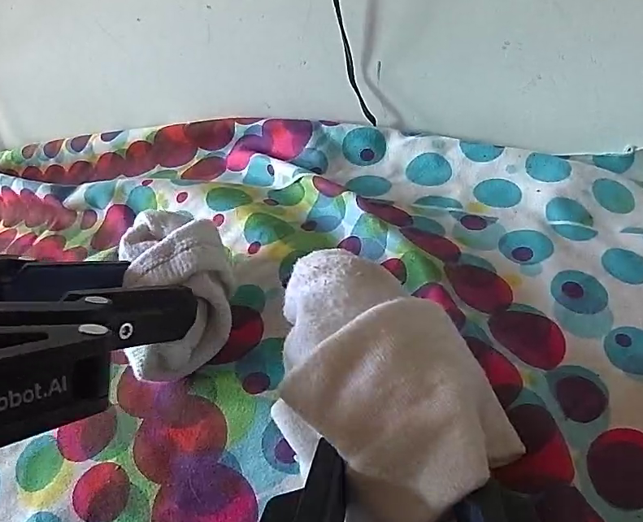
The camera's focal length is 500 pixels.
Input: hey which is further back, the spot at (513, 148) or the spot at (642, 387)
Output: the spot at (513, 148)
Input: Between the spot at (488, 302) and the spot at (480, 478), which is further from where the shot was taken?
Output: the spot at (488, 302)
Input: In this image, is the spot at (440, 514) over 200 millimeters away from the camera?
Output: no
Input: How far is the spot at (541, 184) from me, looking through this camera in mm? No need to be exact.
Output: 237 millimeters
